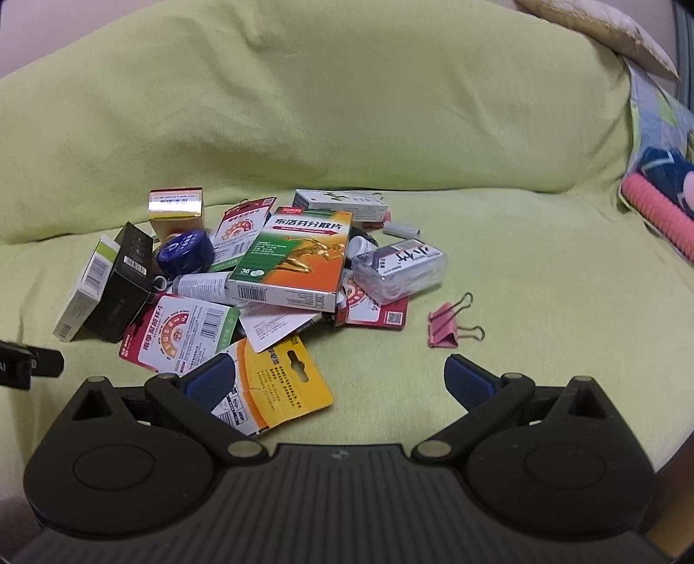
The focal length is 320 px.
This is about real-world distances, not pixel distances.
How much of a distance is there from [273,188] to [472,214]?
0.366 meters

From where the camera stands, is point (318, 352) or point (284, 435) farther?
point (318, 352)

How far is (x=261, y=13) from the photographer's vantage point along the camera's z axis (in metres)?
0.415

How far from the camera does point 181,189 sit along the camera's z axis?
37.0cm

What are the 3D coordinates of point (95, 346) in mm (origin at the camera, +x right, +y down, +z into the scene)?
(-253, 73, 257)

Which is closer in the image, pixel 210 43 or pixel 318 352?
pixel 318 352

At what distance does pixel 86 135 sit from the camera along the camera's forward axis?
42.7 cm

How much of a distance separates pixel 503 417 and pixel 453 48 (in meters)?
0.613

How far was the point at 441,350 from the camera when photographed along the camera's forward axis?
0.856 ft

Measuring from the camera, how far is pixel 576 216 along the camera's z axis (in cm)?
51.3

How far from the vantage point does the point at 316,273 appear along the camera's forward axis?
248mm

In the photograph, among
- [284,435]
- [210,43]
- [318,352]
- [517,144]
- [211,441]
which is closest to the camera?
[211,441]

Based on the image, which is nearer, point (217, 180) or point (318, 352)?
point (318, 352)

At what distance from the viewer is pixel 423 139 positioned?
536mm

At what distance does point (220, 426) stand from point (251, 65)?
578 millimetres

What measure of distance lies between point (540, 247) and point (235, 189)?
1.740ft

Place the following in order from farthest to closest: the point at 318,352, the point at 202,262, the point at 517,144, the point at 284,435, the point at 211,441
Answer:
the point at 517,144
the point at 202,262
the point at 318,352
the point at 284,435
the point at 211,441

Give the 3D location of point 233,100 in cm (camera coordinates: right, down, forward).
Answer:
(-18.6, -30.5, 47.8)

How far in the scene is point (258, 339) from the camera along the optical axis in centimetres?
24.0

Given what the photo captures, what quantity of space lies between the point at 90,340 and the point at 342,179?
494mm

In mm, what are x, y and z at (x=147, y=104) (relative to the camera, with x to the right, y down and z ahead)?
(-344, -307, 439)

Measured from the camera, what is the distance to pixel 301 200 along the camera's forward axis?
358 mm

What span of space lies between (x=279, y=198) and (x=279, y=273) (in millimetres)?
379
